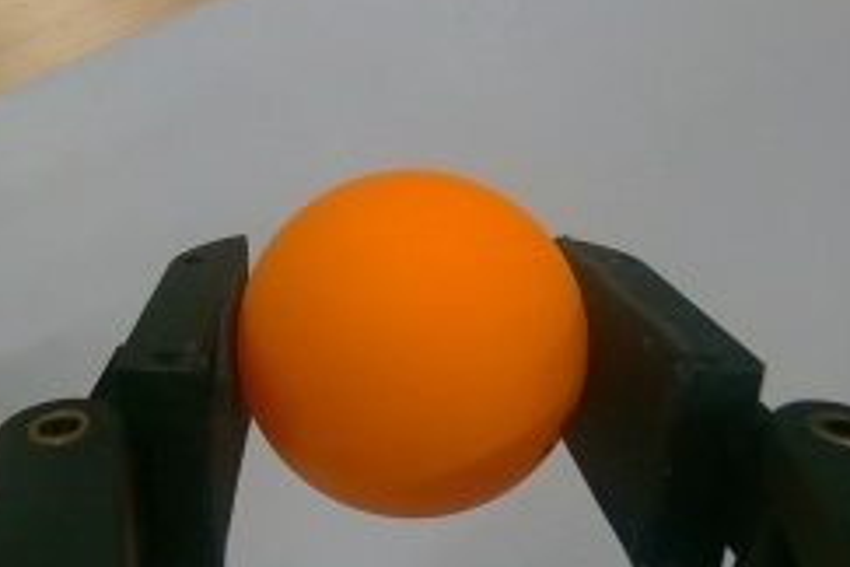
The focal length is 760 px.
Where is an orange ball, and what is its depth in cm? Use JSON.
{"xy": [411, 306], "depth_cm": 8.4}
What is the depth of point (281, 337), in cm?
8.8
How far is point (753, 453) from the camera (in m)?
0.074
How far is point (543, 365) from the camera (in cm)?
8.7
